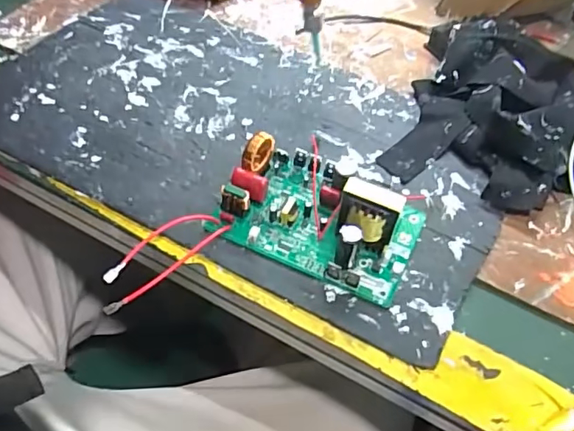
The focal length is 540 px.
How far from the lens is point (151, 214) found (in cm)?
41.9

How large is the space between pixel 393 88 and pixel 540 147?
152 millimetres

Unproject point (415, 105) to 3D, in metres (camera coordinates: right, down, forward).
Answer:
(0.121, -0.104, 0.499)

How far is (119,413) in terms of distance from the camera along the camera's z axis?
1.509 ft

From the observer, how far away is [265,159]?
0.43 metres

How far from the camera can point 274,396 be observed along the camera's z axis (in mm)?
497

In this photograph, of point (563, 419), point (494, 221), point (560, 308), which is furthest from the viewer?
point (494, 221)

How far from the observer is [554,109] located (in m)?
0.46

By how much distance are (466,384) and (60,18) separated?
52.7 centimetres

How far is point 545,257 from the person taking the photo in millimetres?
414

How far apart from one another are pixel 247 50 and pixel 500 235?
0.30 meters

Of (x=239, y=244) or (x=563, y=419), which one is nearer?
(x=563, y=419)

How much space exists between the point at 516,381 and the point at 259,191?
229mm

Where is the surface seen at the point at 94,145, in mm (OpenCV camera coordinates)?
(-161, -58, 457)

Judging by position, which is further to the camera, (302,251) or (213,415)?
(213,415)

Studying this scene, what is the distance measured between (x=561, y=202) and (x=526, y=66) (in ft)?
0.43

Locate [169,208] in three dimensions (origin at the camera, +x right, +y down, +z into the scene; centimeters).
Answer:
(-9.2, -0.6, 42.6)

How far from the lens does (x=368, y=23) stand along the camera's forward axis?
1.915 ft

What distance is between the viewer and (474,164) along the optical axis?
45.8cm

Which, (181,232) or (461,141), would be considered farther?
(461,141)

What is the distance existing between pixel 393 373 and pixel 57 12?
501 mm

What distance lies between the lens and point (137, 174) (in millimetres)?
444

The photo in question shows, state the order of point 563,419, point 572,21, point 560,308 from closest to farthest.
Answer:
point 563,419
point 560,308
point 572,21
